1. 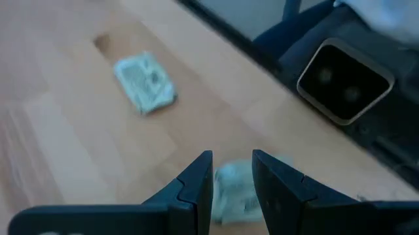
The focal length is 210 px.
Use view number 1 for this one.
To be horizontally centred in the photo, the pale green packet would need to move right.
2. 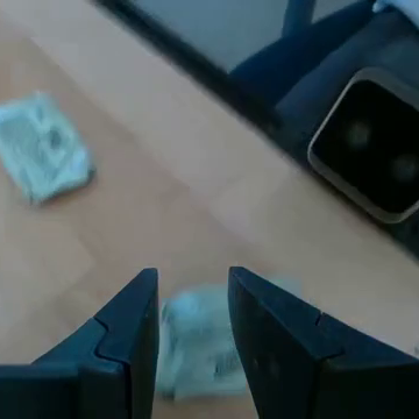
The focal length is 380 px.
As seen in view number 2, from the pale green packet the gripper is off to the right.
